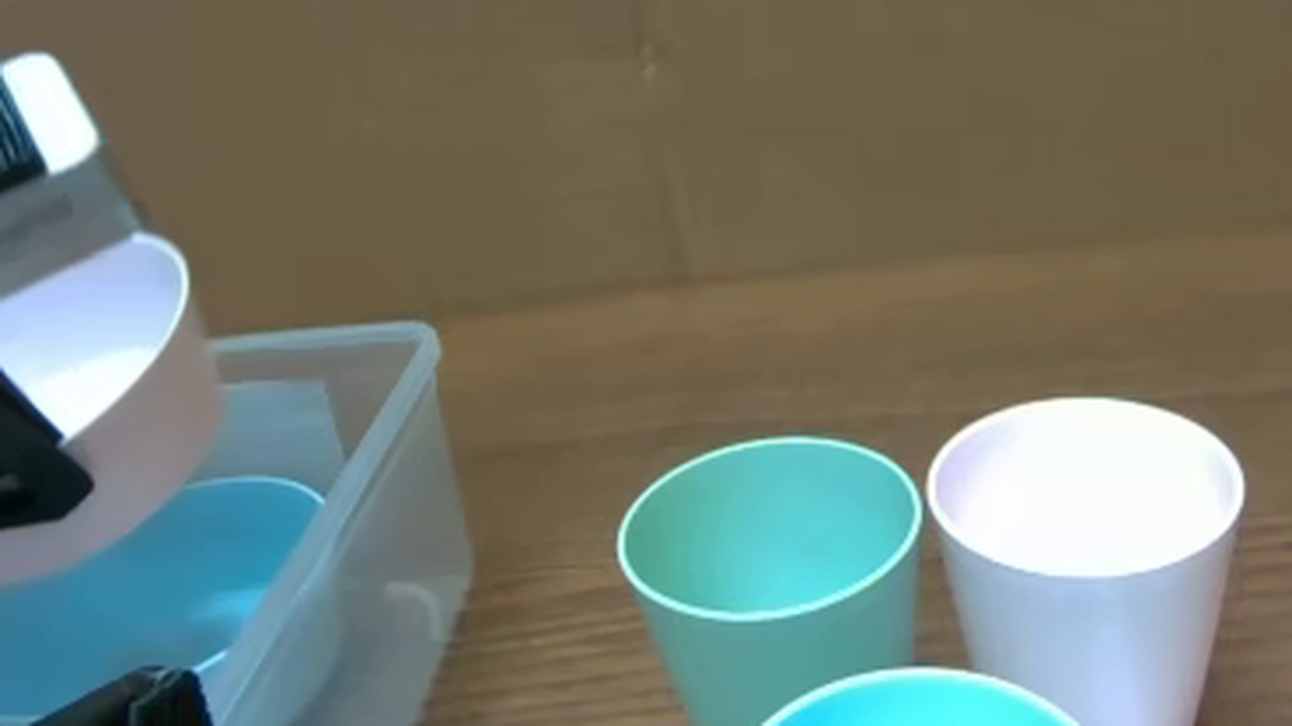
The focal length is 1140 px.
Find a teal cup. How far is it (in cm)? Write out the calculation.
Pixel: (769, 532)
Endpoints: (656, 638), (915, 525)
Apparent span = sqrt((915 - 656)^2 + (638 - 525)^2) = 283 px
Actual span ≈ 7.5 cm
Depth = focal length * actual span / apparent span = 1140 * 7.5 / 283 = 30.2 cm
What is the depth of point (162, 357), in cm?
28.2
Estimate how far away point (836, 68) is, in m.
0.577
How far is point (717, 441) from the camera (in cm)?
49.1
